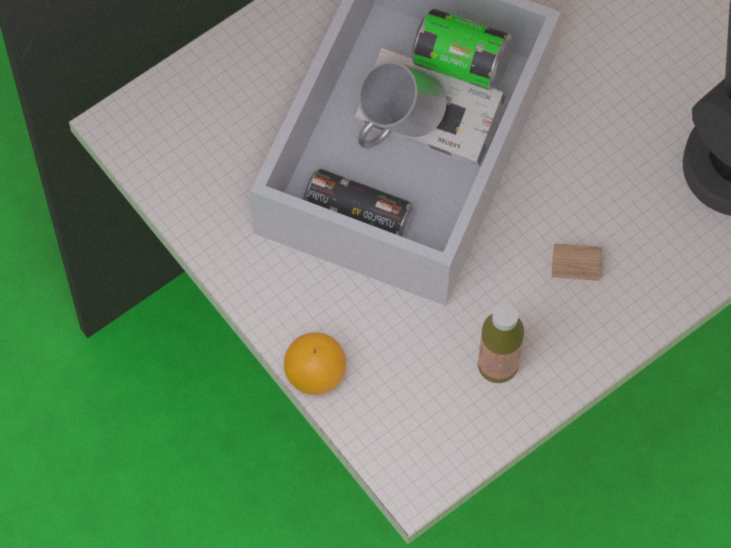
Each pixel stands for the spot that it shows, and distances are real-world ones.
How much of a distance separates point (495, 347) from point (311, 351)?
221mm

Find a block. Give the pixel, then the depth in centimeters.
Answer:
[576,262], 294.1 centimeters

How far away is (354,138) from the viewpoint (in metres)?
3.035

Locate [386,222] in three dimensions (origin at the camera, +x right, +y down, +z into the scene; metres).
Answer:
(0.026, -0.064, 2.936)

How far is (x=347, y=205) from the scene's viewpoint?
294.3 centimetres

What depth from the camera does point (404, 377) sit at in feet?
9.529

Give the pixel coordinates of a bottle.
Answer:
(500, 344)

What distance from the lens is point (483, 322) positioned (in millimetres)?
2818

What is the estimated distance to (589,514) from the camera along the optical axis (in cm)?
378.5

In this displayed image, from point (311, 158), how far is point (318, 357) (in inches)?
12.13

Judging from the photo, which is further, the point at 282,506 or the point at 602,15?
the point at 282,506

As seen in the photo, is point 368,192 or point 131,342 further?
point 131,342

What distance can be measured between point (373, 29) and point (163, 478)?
1.013 metres

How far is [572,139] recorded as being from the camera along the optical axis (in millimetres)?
3040

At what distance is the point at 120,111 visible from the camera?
305.3cm

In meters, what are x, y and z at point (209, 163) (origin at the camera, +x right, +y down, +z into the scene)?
(-0.198, -0.141, 3.023)

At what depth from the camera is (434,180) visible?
3.012 metres

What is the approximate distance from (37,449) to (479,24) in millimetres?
1258
